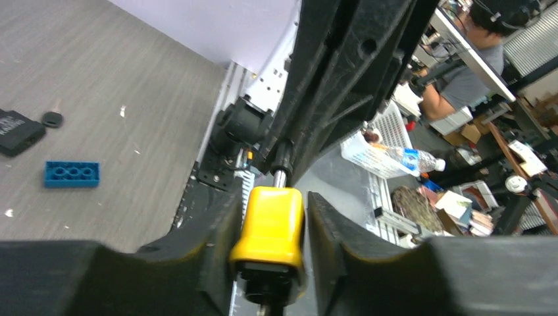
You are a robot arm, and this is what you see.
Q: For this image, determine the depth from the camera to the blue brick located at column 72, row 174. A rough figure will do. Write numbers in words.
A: forty-one centimetres
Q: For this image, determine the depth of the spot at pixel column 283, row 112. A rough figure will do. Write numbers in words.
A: fifteen centimetres
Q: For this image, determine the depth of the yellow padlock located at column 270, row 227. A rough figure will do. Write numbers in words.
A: eleven centimetres
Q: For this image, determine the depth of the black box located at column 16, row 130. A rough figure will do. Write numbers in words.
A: thirty-eight centimetres
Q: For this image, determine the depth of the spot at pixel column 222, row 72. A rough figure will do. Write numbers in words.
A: seventy-five centimetres
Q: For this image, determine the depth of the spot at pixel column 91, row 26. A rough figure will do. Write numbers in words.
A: fifty-eight centimetres
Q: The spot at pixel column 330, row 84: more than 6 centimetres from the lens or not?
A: yes
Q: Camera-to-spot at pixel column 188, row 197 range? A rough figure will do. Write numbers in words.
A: fifty centimetres
